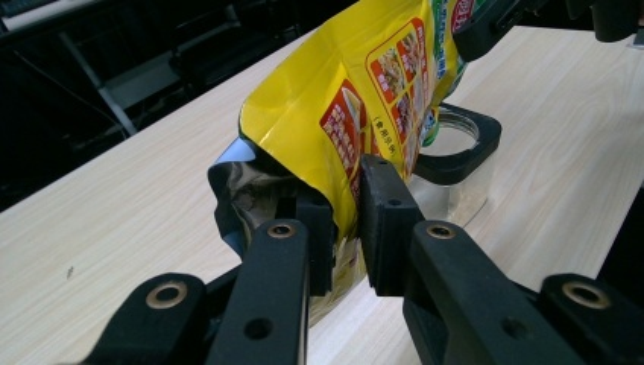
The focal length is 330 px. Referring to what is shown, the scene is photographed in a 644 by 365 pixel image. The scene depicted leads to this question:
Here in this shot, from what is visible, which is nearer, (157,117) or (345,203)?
(345,203)

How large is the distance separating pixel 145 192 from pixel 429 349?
436mm

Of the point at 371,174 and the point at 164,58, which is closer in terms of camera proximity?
the point at 371,174

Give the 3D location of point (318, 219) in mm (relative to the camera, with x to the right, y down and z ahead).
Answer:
(-1, 9, 84)

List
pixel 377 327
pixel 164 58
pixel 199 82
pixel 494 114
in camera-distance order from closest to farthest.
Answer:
pixel 377 327 < pixel 494 114 < pixel 199 82 < pixel 164 58

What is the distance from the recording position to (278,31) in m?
1.705

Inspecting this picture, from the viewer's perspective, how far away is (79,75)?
162.4cm

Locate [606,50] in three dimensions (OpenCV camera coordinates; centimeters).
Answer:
(37.3, -17.3, 42.9)

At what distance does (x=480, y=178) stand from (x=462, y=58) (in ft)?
0.322

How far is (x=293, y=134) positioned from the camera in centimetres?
9.2

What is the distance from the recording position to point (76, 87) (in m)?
1.636

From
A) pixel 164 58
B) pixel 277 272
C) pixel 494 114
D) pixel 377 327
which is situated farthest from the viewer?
pixel 164 58

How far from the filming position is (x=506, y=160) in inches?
13.07

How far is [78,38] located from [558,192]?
6.117 ft

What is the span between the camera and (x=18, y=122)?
1311 mm

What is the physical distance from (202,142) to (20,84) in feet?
5.567

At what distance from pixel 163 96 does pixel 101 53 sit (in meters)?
0.349

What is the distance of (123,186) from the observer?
0.444 metres

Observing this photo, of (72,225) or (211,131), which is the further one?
(211,131)

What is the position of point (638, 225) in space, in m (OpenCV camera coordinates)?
(0.254, 0.035, 0.263)

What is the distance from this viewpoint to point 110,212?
41.0 cm

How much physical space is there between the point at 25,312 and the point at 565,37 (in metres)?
0.747

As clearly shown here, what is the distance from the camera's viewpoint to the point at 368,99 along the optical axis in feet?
0.392
